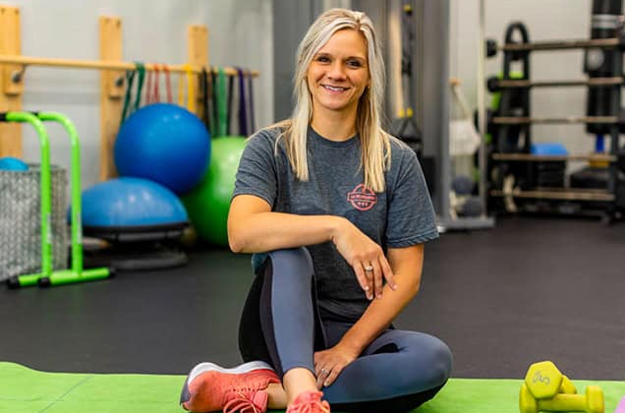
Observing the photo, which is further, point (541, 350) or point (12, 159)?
point (12, 159)

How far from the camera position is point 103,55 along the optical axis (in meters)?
5.14

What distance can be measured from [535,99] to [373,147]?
6864mm

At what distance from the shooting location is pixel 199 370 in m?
2.09

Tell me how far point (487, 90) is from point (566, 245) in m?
2.32

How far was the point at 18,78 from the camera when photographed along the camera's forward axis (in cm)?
464

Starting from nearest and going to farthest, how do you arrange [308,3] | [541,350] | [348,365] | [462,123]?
[348,365]
[541,350]
[308,3]
[462,123]

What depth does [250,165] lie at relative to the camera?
2059 millimetres

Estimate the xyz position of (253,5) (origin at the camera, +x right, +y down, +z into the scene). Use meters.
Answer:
(-0.38, -1.27, 6.16)

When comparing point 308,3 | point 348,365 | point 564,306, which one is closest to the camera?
point 348,365

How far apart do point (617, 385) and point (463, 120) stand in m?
4.97

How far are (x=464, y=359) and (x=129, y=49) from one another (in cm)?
327

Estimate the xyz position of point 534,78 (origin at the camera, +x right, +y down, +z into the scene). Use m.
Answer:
(1.98, -1.15, 8.67)

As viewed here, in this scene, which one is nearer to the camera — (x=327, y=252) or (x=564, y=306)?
(x=327, y=252)

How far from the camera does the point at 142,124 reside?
189 inches

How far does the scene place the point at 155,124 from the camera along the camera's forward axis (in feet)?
15.7

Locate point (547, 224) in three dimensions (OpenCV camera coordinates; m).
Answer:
(1.61, 0.12, 6.62)

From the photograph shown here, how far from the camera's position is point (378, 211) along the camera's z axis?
2101 millimetres

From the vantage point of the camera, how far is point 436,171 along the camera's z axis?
6.16 m

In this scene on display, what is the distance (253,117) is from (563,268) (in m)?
2.14

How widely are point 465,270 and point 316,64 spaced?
8.37ft

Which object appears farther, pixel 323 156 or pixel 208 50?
pixel 208 50

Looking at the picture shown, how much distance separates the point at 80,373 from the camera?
2513 mm
